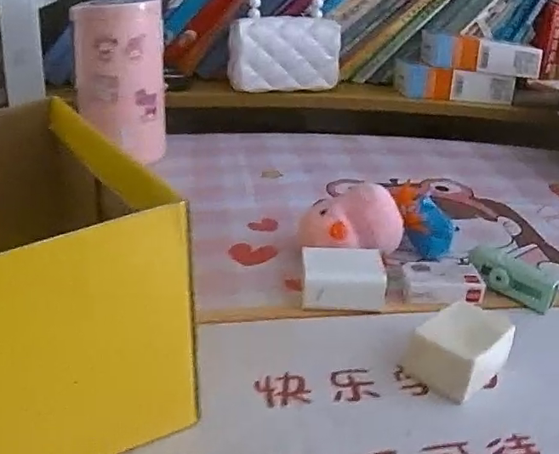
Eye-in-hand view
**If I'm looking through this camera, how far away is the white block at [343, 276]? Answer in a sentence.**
The white block at [343, 276] has a depth from the camera of 384 mm.

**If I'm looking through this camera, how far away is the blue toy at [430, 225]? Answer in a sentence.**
The blue toy at [430, 225] has a depth from the camera of 446 mm.

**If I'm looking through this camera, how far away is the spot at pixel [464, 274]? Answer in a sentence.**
The spot at pixel [464, 274] has a depth from the camera of 414 mm.

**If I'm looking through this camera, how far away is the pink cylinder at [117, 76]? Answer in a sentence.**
The pink cylinder at [117, 76] has a depth from the camera of 561 mm.

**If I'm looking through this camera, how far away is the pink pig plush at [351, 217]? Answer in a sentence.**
The pink pig plush at [351, 217] has a depth from the camera of 425 mm.

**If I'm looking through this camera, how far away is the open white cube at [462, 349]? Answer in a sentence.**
The open white cube at [462, 349] has a depth from the camera of 315 mm.

